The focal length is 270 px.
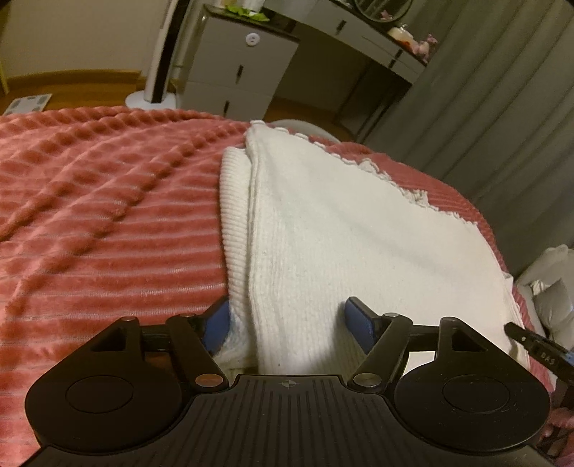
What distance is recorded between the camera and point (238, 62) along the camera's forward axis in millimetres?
916

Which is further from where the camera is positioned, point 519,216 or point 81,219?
point 519,216

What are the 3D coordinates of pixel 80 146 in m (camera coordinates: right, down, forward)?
(-0.170, -0.074, 0.161)

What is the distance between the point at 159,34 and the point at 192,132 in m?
1.07

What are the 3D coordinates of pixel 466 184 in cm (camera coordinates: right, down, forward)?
(86.4, -26.2, 109.4)

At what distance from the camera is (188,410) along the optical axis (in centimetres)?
4.9

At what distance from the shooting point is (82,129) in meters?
0.17

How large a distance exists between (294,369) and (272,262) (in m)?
0.06

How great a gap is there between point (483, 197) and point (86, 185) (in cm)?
138.5

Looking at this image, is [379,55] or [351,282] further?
[379,55]

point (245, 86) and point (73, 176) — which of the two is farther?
point (245, 86)

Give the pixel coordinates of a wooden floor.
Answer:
(72,88)

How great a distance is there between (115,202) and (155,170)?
0.139 ft

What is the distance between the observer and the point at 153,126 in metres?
0.23

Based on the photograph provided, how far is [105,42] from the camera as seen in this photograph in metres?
0.88

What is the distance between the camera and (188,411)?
4.8 centimetres

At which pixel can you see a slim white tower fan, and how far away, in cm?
[163,54], 88.7 cm

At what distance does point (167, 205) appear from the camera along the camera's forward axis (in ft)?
0.56

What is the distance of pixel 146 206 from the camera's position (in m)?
0.16
